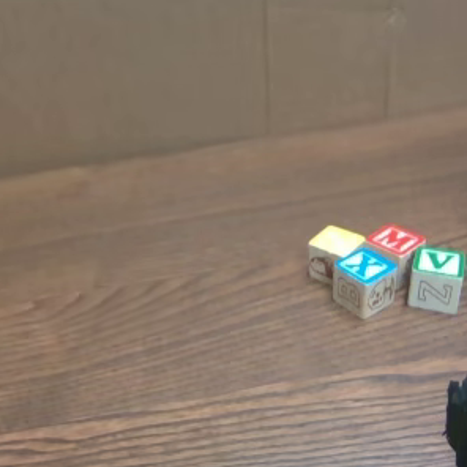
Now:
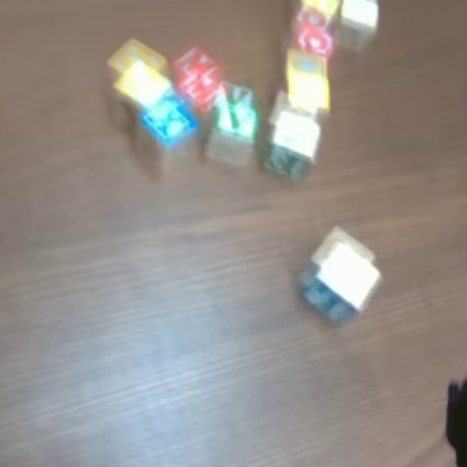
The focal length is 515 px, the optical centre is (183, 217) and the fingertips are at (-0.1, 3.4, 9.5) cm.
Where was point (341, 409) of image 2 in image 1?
out of view
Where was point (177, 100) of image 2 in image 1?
[372, 250]
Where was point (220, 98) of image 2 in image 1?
[417, 246]
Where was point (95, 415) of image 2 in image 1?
out of view
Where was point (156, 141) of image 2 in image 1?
[355, 282]
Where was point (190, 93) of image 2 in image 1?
[385, 245]
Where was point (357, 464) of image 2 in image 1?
out of view
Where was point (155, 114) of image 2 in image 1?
[350, 261]
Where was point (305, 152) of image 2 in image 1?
out of view
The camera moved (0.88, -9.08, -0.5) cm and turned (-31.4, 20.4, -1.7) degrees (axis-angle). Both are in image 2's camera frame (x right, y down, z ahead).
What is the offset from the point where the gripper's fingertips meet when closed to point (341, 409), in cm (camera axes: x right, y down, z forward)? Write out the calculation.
In image 1: out of view, so can't triangulate
Depth ≈ 28.9 cm
Right of the camera ≈ 9.0 cm
Down from the camera ≈ 10.9 cm
Offset = (right, down, depth) − fingertips = (9.0, 10.9, 28.9) − (-0.1, 3.4, 9.5) = (9.1, 7.5, 19.4) cm
Would closing now pinch that exact spot? no
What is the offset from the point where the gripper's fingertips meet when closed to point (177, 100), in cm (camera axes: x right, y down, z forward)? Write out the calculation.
In image 1: (372, 250)
Lens distortion: small
Corrected for the turn = (372, 250) rotated by (31.4, -20.4, 1.7) degrees = (190, -45)
Disparity in y = -45 − 100 = -145 px
Pixels from centre = -45 − 217 = -262 px
Depth = (focal length × move down − pixels from centre × move ahead) / disparity = (515 × (-9.08) − (-262) × (-0.5)) / (-145) = (-4676.2 − 131) / (-145) = -4807.2 / (-145) = 33.2 cm
Right of the camera = (x − centre x) × depth / focal length = (177 − 183) × 33.2 / 515 = -0.4 cm
Down from the camera = (y − centre y) × depth / focal length = (100 − 217) × 33.2 / 515 = -7.5 cm
Offset = (right, down, depth) − fingertips = (-0.4, -7.5, 33.2) − (-0.1, 3.4, 9.5) = (-0.3, -10.9, 23.7) cm
Would closing now pinch that exact spot? no
